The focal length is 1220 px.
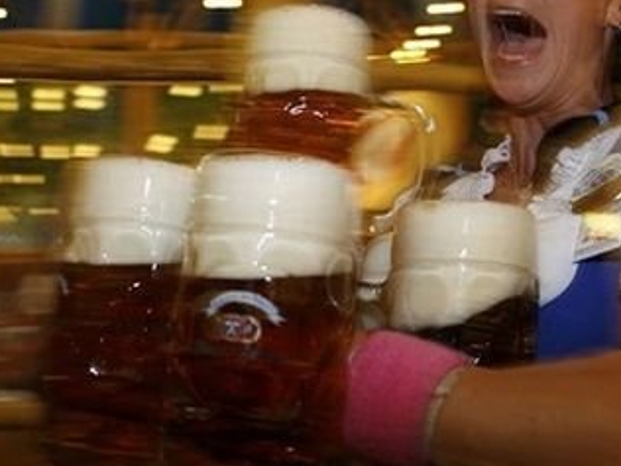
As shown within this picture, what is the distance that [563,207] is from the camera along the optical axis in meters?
1.11

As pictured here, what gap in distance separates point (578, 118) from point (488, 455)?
1.59 ft

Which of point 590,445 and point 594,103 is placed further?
point 594,103

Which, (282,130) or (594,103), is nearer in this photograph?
(282,130)

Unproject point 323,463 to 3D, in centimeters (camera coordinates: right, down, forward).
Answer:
(1, 16, 87)

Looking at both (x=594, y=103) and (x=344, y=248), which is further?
(x=594, y=103)

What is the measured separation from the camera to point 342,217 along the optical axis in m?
0.86

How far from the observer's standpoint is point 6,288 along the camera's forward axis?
2.07 meters

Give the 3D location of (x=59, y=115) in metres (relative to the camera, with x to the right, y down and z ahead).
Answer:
(-0.43, -0.20, 2.08)

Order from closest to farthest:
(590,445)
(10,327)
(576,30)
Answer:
(590,445) < (576,30) < (10,327)

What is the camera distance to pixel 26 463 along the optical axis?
2.02 m

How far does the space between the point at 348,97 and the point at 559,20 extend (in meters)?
0.34

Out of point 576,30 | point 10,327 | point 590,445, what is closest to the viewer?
point 590,445

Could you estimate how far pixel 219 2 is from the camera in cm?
216

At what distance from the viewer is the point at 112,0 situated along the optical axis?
7.38 ft

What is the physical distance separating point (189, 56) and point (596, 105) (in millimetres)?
963

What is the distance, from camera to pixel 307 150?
968mm

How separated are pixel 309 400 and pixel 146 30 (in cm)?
147

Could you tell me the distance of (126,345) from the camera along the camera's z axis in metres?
0.94

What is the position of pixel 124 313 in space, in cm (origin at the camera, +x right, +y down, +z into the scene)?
(-14, 6, 95)

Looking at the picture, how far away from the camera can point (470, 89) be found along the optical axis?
214cm

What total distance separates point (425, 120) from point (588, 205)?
19 cm

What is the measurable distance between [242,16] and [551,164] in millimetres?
984
